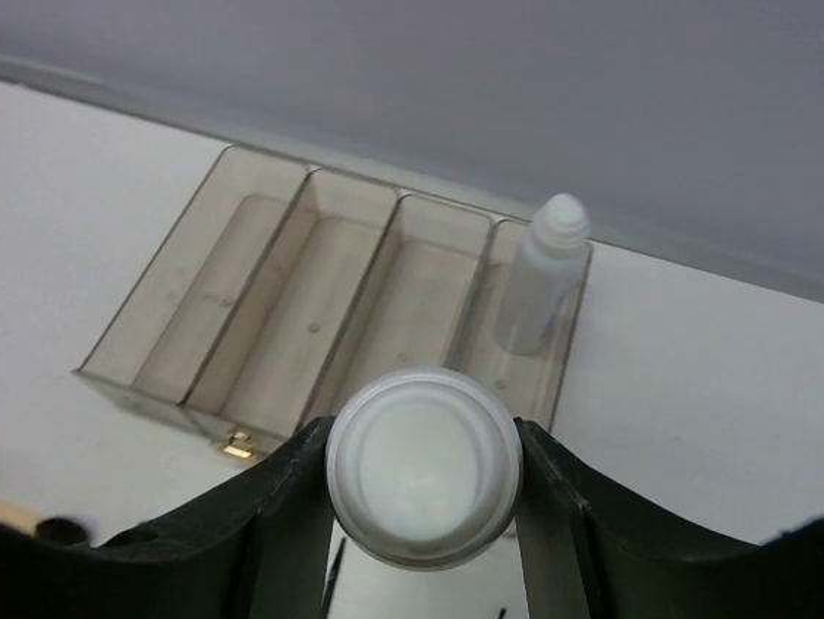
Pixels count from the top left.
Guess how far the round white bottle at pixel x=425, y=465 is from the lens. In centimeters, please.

10.7 cm from the camera.

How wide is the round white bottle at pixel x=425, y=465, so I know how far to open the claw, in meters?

Around 0.038 m, I'd say.

